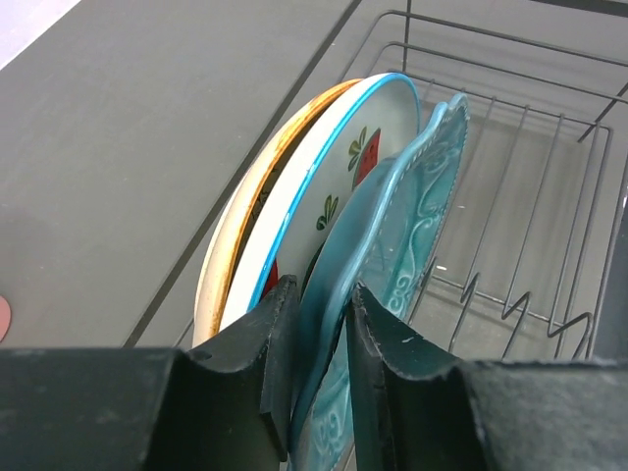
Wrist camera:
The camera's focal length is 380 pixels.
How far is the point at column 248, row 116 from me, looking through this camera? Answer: 407 mm or so.
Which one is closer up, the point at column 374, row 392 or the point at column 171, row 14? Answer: The point at column 374, row 392 is closer to the camera.
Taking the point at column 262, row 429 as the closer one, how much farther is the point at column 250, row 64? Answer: by 366 mm
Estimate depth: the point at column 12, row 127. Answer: 434 mm from the camera.
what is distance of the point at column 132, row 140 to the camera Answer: Around 408 mm.
